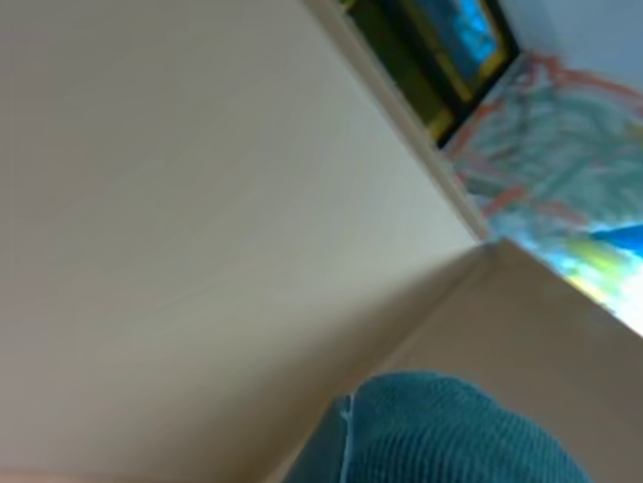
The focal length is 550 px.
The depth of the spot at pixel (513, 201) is 108.8 inches.
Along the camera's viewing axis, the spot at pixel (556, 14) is 102.2 inches out.
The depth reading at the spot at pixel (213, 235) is 31.2 inches.
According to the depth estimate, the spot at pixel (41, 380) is 30.2 inches from the camera.
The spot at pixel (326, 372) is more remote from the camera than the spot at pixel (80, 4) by 21.5 inches.
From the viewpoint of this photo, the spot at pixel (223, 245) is 31.9 inches away.
